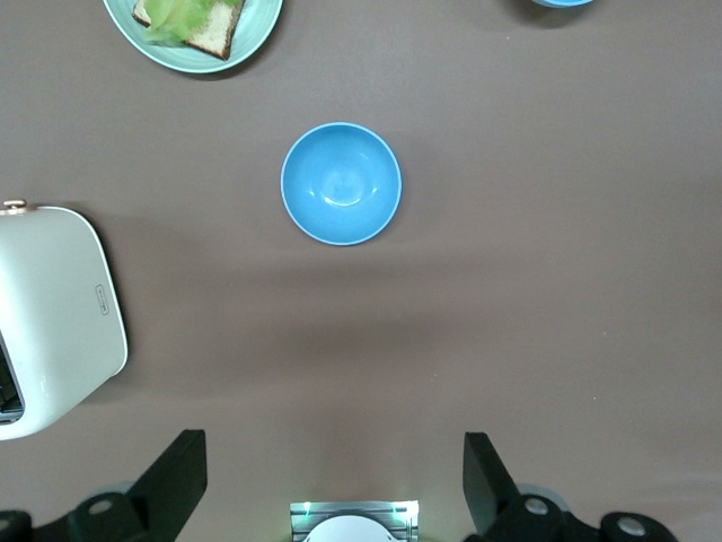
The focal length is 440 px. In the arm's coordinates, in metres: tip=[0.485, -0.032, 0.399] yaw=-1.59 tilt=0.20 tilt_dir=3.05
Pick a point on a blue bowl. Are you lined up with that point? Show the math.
Blue bowl: at (340, 174)
Where the gripper would land: (359, 240)
Gap right in the picture: about -0.022 m
Gap up in the picture: about 0.074 m
Picture right, in the arm's axes = (cos(yaw), sin(yaw)) = (cos(-1.59), sin(-1.59)) = (-0.019, -1.000)
Picture up, in the arm's axes = (-sin(yaw), cos(yaw)) = (1.000, -0.019)
Move = gap right * picture right + gap up * picture up = -0.022 * (-0.019, -1.000) + 0.074 * (1.000, -0.019) = (0.074, 0.021) m
Goal = tip + move = (0.485, -0.032) + (0.074, 0.021) = (0.559, -0.011) m
Length of the move = sqrt(0.074^2 + 0.021^2) = 0.077 m
Lined up (within 0.02 m)? 0.077 >= 0.02, so no
